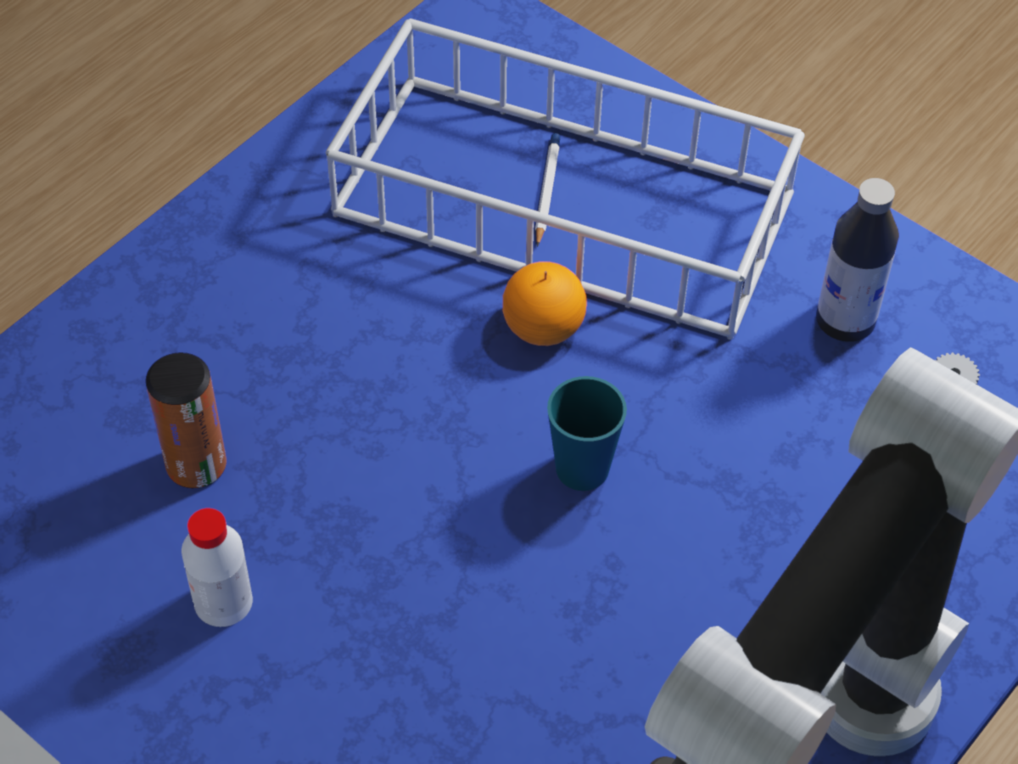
Q1. Quick one: depth of the bottle at [858, 264]?
[A] 4.28 m
[B] 1.71 m
[C] 2.70 m
[D] 1.08 m
A1. [B]

Q2. What is the depth value of the can at [187, 419]?
[A] 2.87 m
[B] 9.17 m
[C] 1.61 m
[D] 5.13 m
A2. [C]

Q3. Depth reading at the surface at [354, 44]?
[A] 4.61 m
[B] 3.22 m
A3. [B]

Q4. I need to know which is nearer the camera, the surface at [999, 131] or the surface at [408, 631].
[A] the surface at [408, 631]
[B] the surface at [999, 131]
A4. [A]

Q5. how far past the surface at [184, 555] is the surface at [428, 195], depth-wise
[A] 0.25 m
[B] 0.15 m
A5. [A]

Q6. At what distance from the camera does the cup at [585, 418] appear?
[A] 1.69 m
[B] 0.98 m
A6. [A]

Q7. Estimate depth: the surface at [839, 286].
[A] 1.74 m
[B] 2.88 m
[C] 4.75 m
[D] 1.05 m
A7. [A]

